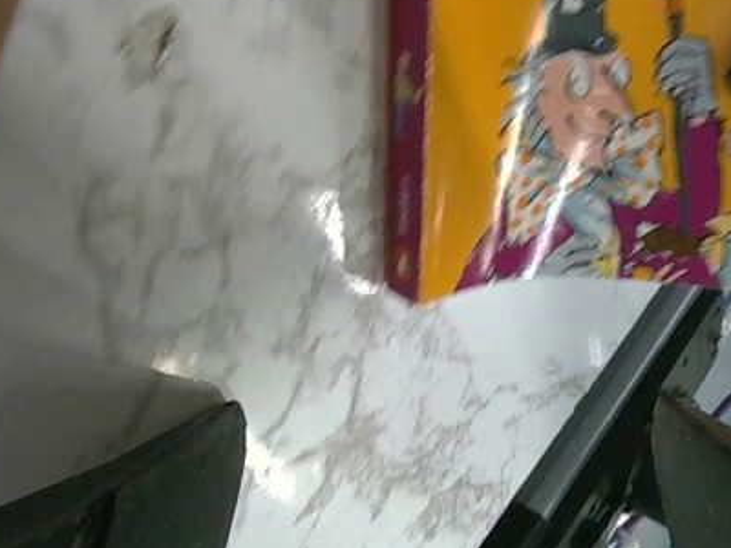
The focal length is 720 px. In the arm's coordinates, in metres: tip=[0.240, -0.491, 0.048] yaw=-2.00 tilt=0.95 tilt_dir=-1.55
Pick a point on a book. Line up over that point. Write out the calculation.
Book: at (571, 136)
Going straight down, the gripper lands at: (324, 357)
Gap right in the picture ~ 0.056 m
Gap up in the picture ~ 0.045 m
Picture right, in the arm's axes = (cos(yaw), sin(yaw)) = (cos(-2.00), sin(-2.00)) = (-0.416, -0.909)
Picture up, in the arm's axes = (-sin(yaw), cos(yaw)) = (0.909, -0.416)
Move = gap right * picture right + gap up * picture up = 0.056 * (-0.416, -0.909) + 0.045 * (0.909, -0.416) = (0.018, -0.070) m
Target = tip + move = (0.240, -0.491) + (0.018, -0.070) = (0.258, -0.561) m
Length of the move = sqrt(0.018**2 + (-0.070)**2) = 0.072 m
Lined up to begin with (within 0.02 m)? 0.072 >= 0.02, so no
